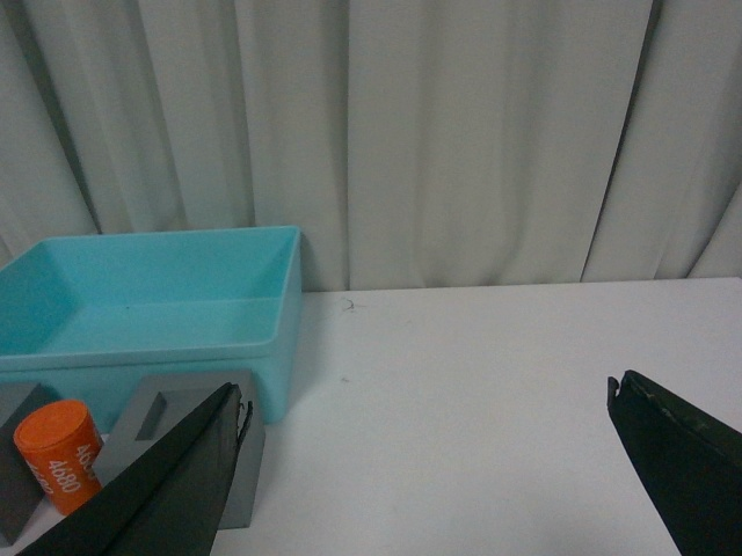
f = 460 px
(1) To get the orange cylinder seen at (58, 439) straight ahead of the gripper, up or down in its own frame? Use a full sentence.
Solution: In the tool frame, the vertical direction toward the orange cylinder seen at (58, 439) is down.
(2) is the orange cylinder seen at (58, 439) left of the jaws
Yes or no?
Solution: Yes.
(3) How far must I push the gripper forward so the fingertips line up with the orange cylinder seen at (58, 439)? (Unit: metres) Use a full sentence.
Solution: Along the gripper's pointing direction, the orange cylinder seen at (58, 439) lies ahead of the fingertips by 0.144 metres.
